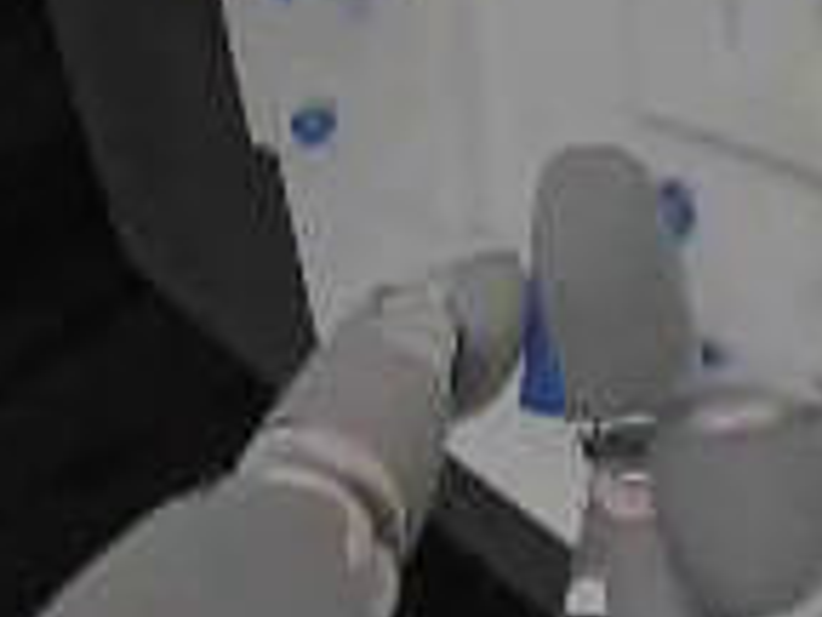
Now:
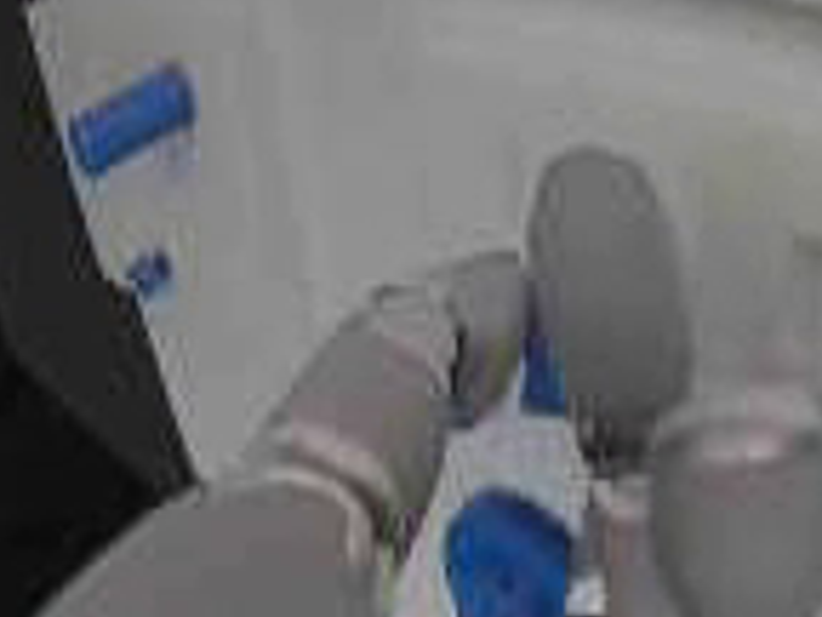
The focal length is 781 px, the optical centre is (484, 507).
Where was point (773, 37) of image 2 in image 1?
out of view
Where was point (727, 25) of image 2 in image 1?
out of view
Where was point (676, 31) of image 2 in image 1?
out of view
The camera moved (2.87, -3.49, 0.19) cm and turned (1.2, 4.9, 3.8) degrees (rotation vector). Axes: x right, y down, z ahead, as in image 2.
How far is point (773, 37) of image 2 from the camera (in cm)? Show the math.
Match in image 1: out of view, so can't triangulate
Depth ≈ 11.5 cm
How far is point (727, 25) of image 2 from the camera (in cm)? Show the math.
Match in image 1: out of view, so can't triangulate
Depth ≈ 11.9 cm
